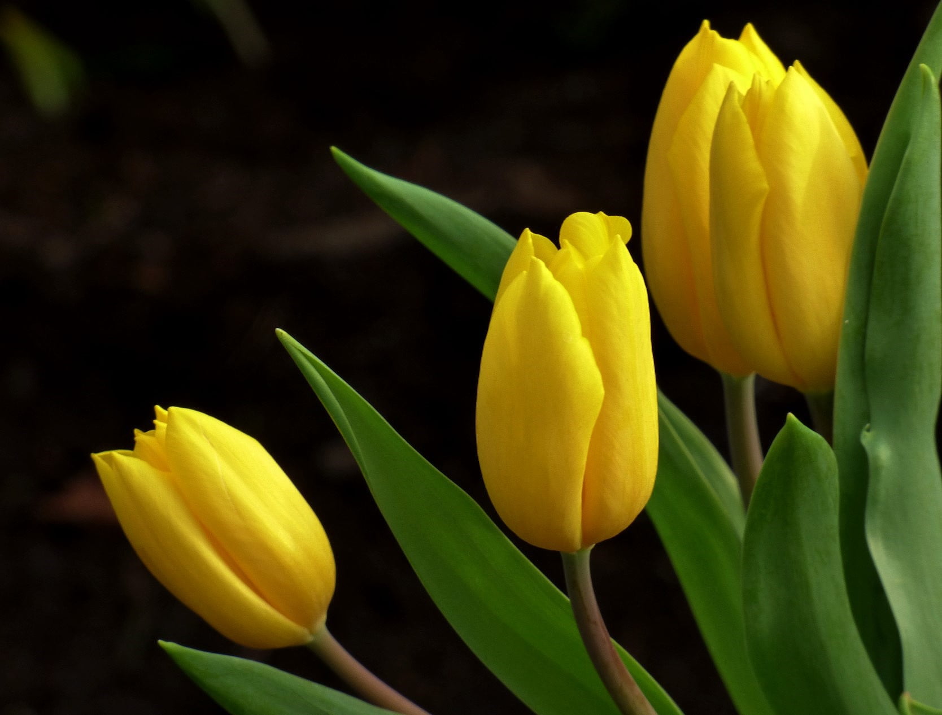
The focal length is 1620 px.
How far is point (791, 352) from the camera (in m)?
0.273
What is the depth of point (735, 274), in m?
0.265
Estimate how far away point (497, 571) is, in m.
0.284
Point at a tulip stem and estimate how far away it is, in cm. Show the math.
Pixel: (742, 431)
Endpoints: (736, 377), (748, 505)
Size in pixels = √((748 − 736)² + (505 − 377)²) = 129 px
Physical size ≈ 2.4 cm
Distance from the camera = focal length × physical size / size in pixels = 1620 × 2.4 / 129 = 30.1 cm
